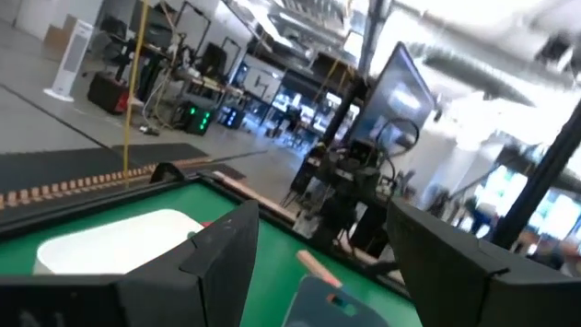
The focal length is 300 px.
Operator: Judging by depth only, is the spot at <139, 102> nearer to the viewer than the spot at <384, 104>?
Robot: no
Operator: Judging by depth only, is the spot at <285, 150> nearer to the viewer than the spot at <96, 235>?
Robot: no
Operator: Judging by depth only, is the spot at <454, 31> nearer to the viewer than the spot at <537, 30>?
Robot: no
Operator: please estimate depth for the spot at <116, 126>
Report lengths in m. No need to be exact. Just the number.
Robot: 3.5
